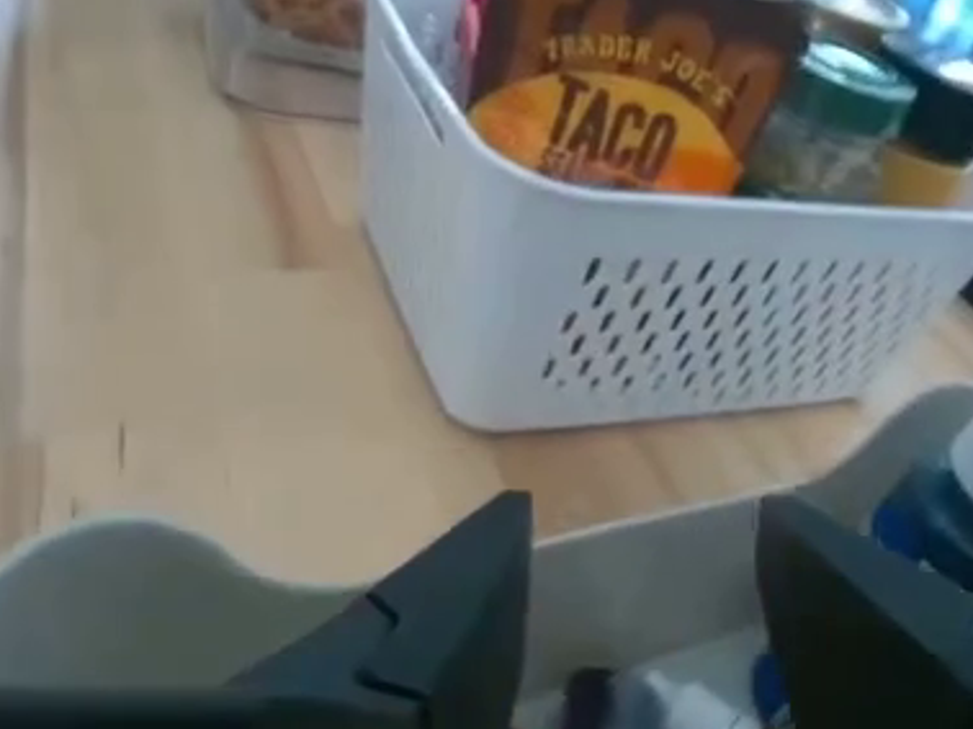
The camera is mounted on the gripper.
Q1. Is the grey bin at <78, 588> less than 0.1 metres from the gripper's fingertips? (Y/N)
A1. Y

